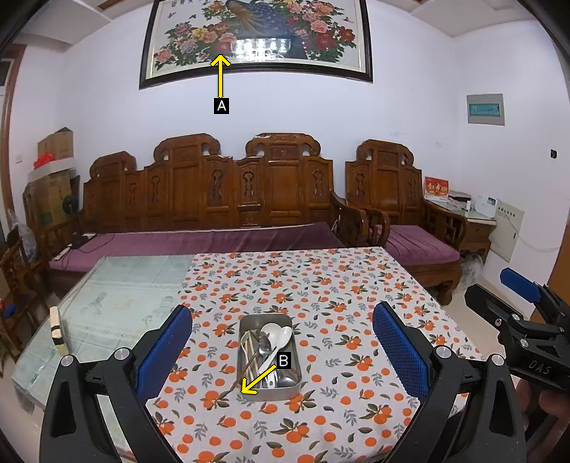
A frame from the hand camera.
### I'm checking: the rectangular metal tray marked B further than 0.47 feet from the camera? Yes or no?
yes

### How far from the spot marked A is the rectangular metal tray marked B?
6.1 feet

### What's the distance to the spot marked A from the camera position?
4.1 feet

